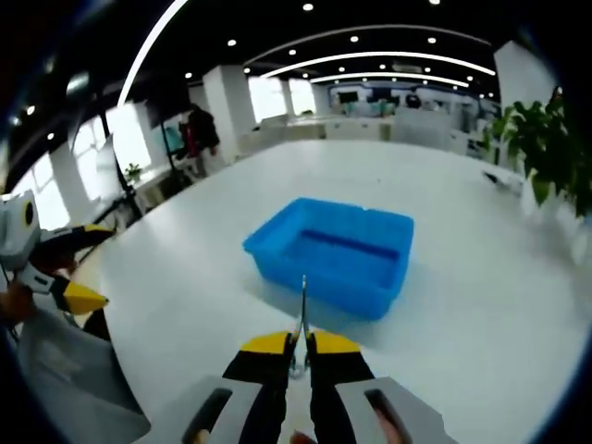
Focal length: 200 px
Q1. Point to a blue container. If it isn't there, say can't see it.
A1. (x=333, y=251)

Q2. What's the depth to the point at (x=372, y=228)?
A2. The depth is 239 millimetres.

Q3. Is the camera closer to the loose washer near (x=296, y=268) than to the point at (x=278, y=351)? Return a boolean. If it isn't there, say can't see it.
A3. can't see it

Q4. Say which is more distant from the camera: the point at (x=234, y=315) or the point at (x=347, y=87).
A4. The point at (x=347, y=87) sits farther back.

